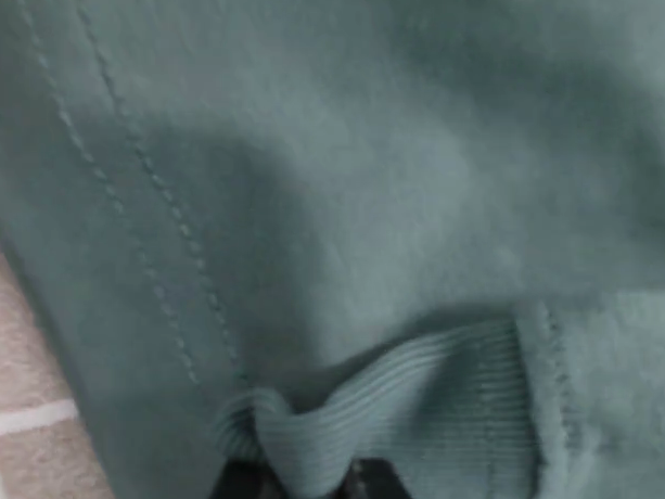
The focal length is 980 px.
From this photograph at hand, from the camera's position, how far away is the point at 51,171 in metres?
0.114

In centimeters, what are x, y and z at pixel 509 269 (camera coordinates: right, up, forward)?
(2.2, -0.3, 12.2)

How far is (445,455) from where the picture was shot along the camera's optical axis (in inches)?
4.86

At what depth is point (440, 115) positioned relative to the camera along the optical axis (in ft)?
0.385

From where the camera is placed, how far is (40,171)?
0.114 metres

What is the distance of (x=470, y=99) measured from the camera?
0.383 ft

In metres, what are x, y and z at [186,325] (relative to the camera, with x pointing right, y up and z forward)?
(-0.018, -0.009, 0.119)

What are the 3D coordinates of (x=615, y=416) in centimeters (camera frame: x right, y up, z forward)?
(3.6, -2.1, 12.5)

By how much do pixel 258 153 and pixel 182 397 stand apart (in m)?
0.032

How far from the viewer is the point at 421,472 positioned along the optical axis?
0.405ft

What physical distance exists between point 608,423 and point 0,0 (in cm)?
8.9

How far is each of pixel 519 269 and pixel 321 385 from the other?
28 millimetres

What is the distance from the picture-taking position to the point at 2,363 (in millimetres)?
125

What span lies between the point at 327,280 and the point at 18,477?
0.051 meters

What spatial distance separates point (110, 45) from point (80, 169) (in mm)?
15

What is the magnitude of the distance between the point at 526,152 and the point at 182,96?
0.041 meters

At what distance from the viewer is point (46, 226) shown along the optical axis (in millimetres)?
116

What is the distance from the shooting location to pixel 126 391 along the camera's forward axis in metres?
0.121
